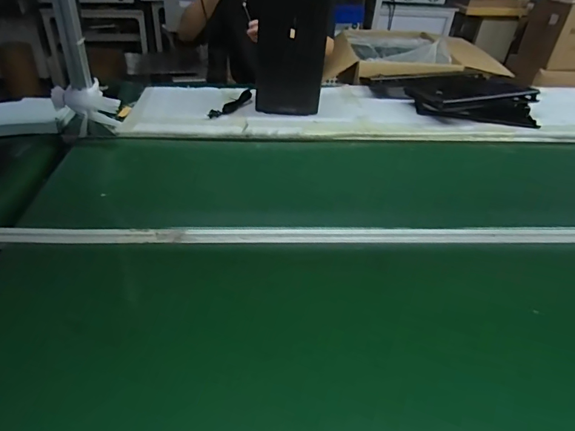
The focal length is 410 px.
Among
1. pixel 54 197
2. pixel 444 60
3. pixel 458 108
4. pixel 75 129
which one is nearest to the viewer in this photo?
pixel 54 197

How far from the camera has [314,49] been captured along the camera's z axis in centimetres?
115.5

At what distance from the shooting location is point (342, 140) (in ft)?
3.798

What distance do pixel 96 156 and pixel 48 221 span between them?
26.0cm

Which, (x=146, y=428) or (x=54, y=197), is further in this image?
(x=54, y=197)

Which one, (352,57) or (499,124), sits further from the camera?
(352,57)

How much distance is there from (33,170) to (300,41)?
77.4 cm

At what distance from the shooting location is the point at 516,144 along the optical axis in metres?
1.217

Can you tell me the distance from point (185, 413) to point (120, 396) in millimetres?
121

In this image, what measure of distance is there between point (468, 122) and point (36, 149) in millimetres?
1243

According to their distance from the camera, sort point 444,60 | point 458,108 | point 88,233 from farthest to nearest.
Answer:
point 444,60 → point 458,108 → point 88,233

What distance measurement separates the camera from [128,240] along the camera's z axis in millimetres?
744

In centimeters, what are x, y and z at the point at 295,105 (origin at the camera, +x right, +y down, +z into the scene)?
(2.2, -33.1, 124.6)

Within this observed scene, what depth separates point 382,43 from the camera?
6.419 ft

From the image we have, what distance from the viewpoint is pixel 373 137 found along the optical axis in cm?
119.0

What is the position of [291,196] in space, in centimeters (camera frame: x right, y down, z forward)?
(0.7, -4.6, 99.3)

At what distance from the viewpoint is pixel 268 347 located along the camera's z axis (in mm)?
800

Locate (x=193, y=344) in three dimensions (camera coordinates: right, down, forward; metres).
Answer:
(-0.177, 0.241, 0.760)

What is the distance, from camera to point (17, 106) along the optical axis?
1.147m

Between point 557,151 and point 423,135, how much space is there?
36.4cm

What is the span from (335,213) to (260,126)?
0.361 meters

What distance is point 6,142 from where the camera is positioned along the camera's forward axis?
1043 mm

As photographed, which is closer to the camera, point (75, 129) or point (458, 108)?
point (75, 129)
